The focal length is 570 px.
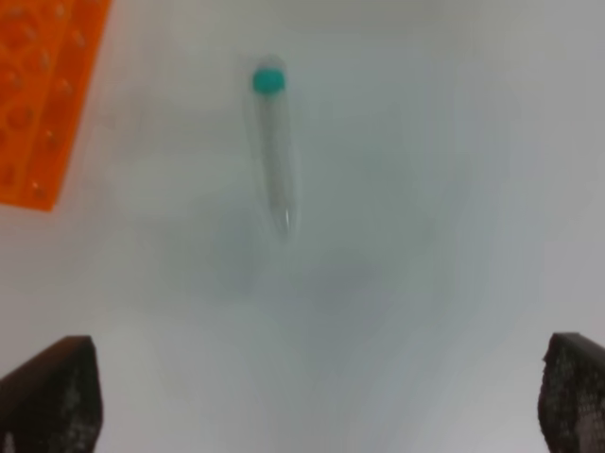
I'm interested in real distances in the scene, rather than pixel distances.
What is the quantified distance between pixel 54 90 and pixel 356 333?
25.5 cm

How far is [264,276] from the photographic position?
0.372 m

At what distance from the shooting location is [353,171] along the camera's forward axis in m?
0.385

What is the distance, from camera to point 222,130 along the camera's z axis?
1.280 ft

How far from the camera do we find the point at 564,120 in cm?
39.2

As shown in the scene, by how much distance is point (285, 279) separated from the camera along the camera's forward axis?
371 mm

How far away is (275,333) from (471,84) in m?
0.215

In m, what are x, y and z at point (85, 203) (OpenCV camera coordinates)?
(-0.144, -0.016, 0.381)

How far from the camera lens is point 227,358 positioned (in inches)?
14.28

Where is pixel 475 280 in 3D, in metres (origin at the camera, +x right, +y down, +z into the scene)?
(0.109, 0.034, 0.371)

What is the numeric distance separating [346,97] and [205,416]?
0.228 meters

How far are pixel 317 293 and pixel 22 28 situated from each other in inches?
9.64

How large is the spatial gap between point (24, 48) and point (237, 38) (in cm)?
13.6

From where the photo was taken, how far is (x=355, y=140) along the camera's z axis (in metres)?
0.389

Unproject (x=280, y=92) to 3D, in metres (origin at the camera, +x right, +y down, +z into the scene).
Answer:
(-0.017, -0.093, 0.395)

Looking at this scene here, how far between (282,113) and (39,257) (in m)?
0.184

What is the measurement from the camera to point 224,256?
1.228 ft

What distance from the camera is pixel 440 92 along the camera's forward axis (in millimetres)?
396
